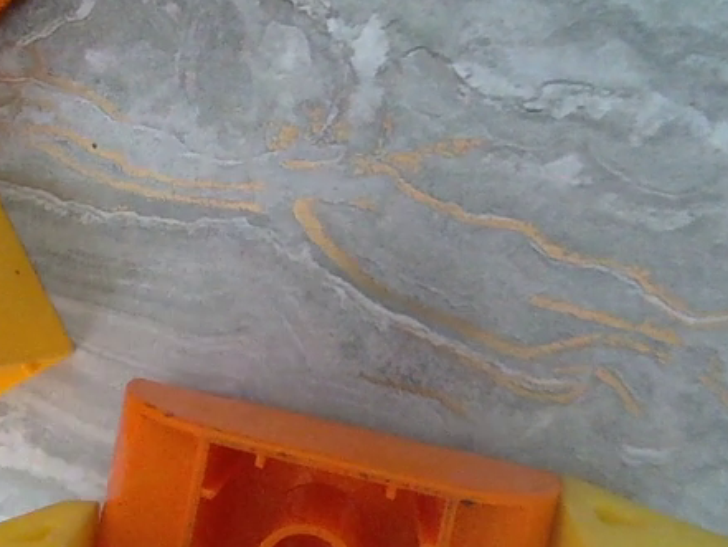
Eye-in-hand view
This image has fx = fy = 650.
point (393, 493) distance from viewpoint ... 0.079 meters
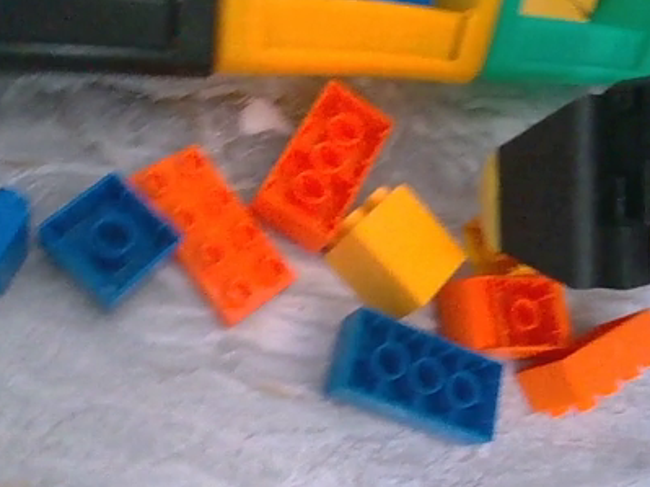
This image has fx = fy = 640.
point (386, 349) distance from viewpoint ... 0.230 meters
